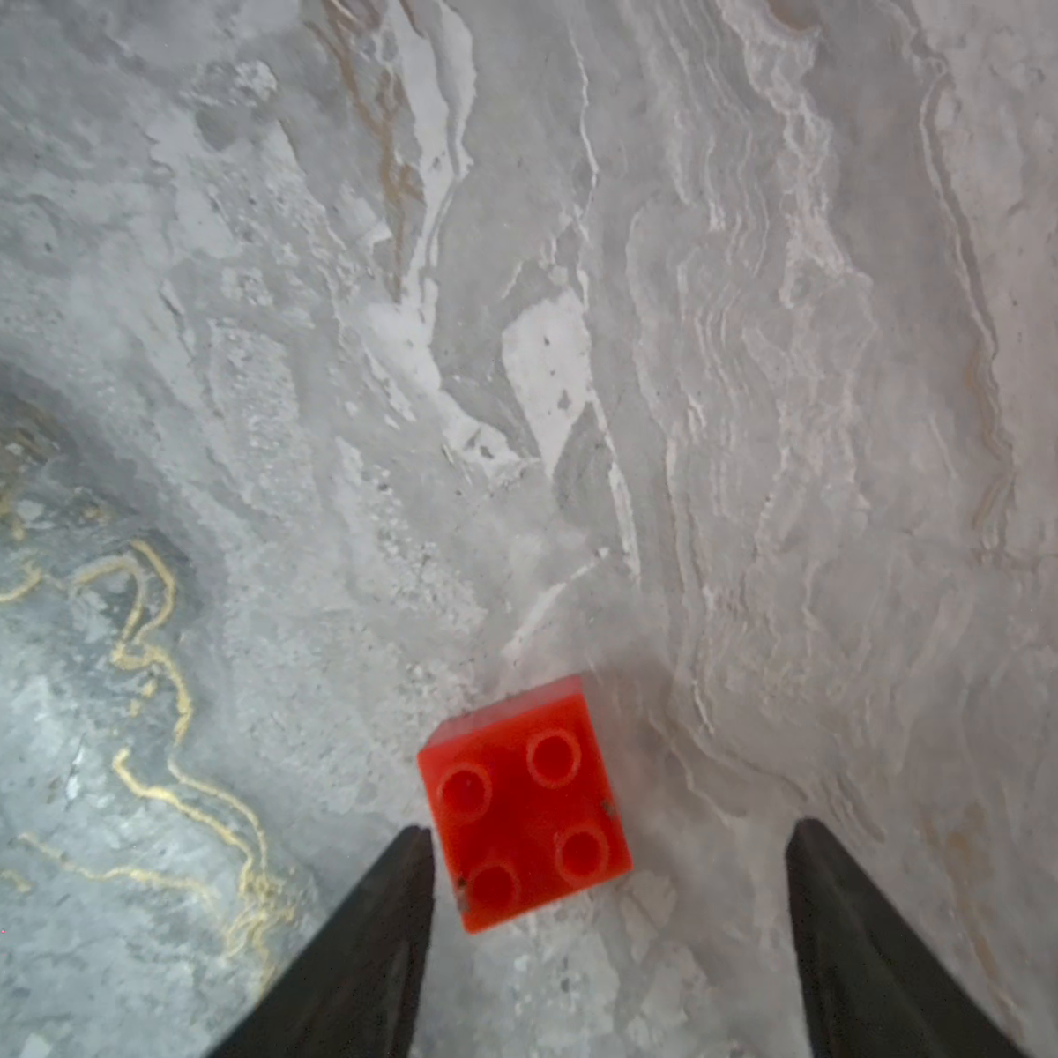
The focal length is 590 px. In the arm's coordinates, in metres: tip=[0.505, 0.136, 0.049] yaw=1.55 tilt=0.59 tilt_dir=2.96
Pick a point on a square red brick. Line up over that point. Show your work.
Square red brick: pixel (523, 806)
Going straight down, the gripper lands at: (613, 825)
Gap right in the picture ~ -0.016 m
Gap up in the picture ~ 0.004 m
Picture right, in the arm's axes = (cos(yaw), sin(yaw)) = (cos(1.55), sin(1.55)) = (0.021, 1.000)
Picture up, in the arm's axes = (-sin(yaw), cos(yaw)) = (-1.000, 0.021)
Move = gap right * picture right + gap up * picture up = -0.016 * (0.021, 1.000) + 0.004 * (-1.000, 0.021) = (-0.004, -0.016) m
Goal = tip + move = (0.505, 0.136) + (-0.004, -0.016) = (0.501, 0.120) m
Length of the move = sqrt((-0.004)**2 + (-0.016)**2) = 0.016 m
Lined up before moving (within 0.02 m)? 0.016 < 0.02, so yes
